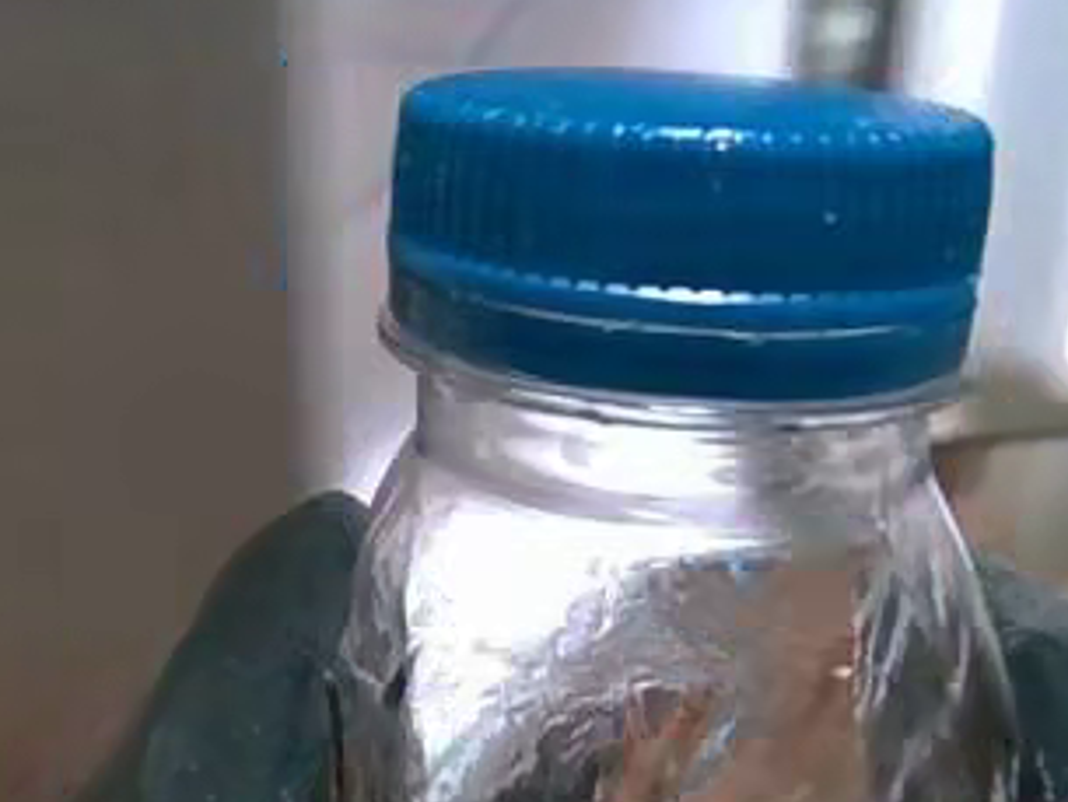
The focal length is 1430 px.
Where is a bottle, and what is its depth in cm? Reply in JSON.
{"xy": [740, 544], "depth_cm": 7.3}
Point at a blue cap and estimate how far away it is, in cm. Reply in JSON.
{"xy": [625, 232], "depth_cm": 6.6}
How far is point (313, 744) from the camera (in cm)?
7.0
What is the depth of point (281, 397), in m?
0.27
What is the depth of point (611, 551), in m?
0.07
